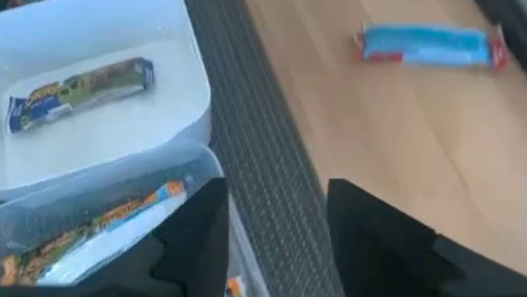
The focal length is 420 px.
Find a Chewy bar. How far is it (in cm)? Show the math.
Position in the image: (124, 78)
Opposite edges: (6, 116), (152, 69)
Size in pixels = sqrt((152 - 6)^2 + (116 - 69)^2) = 153 px
Physical size: about 13.4 cm
Depth = focal length * physical size / size in pixels = 420 * 13.4 / 153 = 36.8 cm
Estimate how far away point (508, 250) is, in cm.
31.6
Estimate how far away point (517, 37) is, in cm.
37.1
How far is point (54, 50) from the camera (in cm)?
37.4
